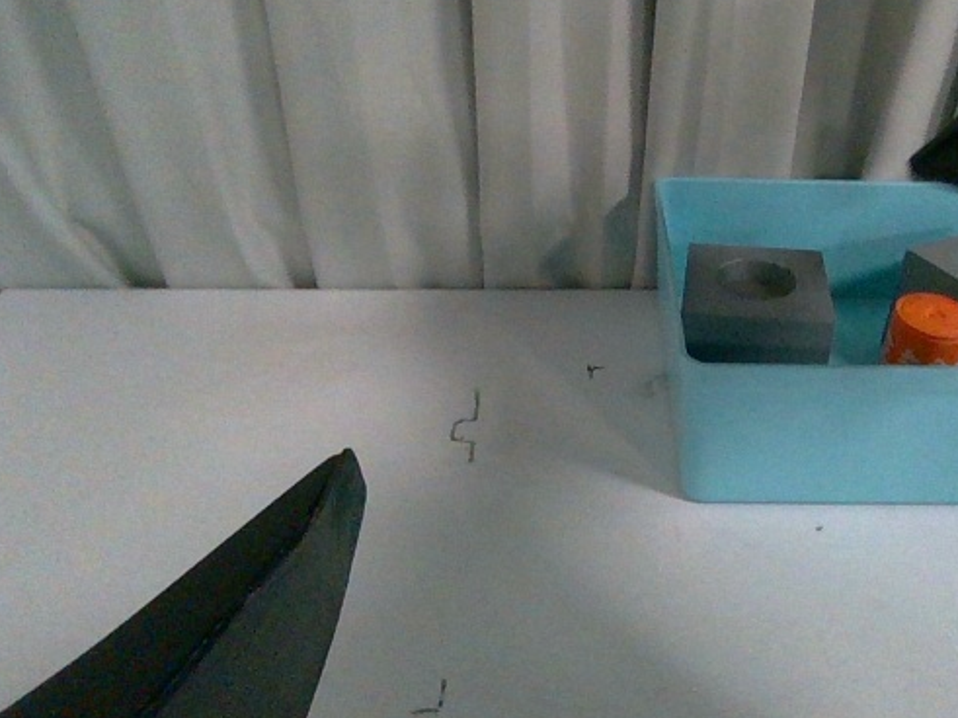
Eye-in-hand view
Looking at the fingertips, which is closer: the orange cylinder or the blue box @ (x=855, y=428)?
The blue box.

